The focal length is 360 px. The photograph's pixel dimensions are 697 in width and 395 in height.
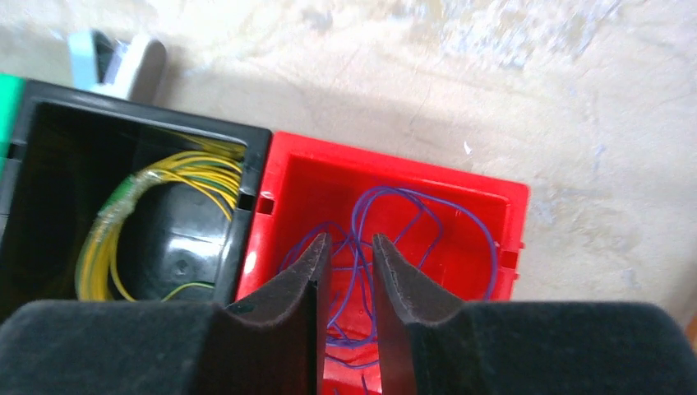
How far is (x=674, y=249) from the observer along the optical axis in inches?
9.26

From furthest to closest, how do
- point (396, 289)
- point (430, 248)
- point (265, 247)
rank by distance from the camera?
1. point (430, 248)
2. point (265, 247)
3. point (396, 289)

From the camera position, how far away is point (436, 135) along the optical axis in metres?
0.241

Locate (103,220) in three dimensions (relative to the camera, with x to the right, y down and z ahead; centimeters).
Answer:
(-15.1, 1.0, 21.1)

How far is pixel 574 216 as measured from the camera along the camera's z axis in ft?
0.779

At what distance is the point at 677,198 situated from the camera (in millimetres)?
237

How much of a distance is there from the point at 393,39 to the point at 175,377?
0.253m

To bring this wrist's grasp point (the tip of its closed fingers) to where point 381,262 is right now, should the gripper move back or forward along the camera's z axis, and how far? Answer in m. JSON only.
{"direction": "back", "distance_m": 0.036}

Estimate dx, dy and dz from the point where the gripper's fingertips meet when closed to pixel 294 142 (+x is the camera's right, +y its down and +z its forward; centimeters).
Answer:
(-2.6, -4.2, 1.1)

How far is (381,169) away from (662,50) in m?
0.234

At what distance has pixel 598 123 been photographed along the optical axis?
0.789 feet

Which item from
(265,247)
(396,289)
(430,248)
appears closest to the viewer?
(396,289)

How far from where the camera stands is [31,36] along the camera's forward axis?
0.814 ft

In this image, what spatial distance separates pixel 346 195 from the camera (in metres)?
0.229

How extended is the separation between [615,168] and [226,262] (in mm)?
251

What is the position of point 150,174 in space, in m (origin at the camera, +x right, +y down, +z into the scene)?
(-0.125, -0.018, 0.216)

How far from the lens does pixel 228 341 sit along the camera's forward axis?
0.043 meters

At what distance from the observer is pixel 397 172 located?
6.34 inches

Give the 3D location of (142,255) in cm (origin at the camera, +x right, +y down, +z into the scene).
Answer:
(-14.1, 3.4, 23.4)

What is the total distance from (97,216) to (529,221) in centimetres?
27.5

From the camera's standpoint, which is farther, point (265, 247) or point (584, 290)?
point (584, 290)

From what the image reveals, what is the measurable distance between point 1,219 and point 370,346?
20.4 cm

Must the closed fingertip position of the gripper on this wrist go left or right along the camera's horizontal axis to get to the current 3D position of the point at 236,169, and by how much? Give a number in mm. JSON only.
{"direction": "left", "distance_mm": 73}

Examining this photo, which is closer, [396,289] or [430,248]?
[396,289]

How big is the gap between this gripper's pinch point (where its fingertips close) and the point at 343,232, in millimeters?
82

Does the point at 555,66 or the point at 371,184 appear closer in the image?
the point at 371,184

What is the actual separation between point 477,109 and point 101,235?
25.1 centimetres
